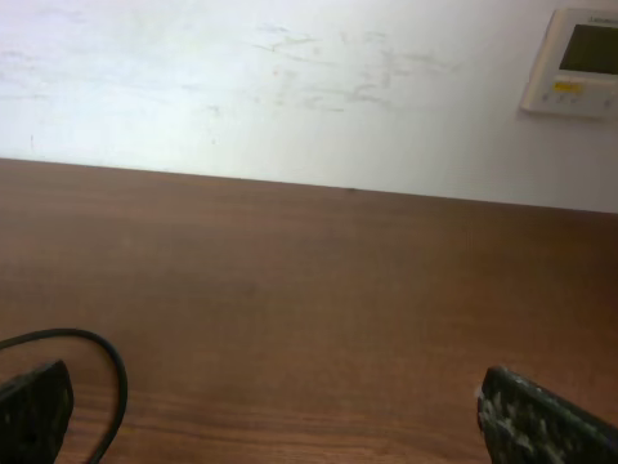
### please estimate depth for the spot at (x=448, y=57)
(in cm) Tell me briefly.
It's 55.6 cm away.

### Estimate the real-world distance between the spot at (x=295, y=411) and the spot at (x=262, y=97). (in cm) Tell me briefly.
The distance is about 42.0 cm.

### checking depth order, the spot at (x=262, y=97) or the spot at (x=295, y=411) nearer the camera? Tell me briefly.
Closer: the spot at (x=295, y=411)

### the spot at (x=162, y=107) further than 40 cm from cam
Yes

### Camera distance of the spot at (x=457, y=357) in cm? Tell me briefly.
The spot at (x=457, y=357) sits about 35.5 cm away.

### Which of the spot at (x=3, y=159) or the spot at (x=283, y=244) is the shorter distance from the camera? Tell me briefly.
The spot at (x=283, y=244) is closer.

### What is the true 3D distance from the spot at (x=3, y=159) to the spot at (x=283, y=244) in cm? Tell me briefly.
~45.3 cm

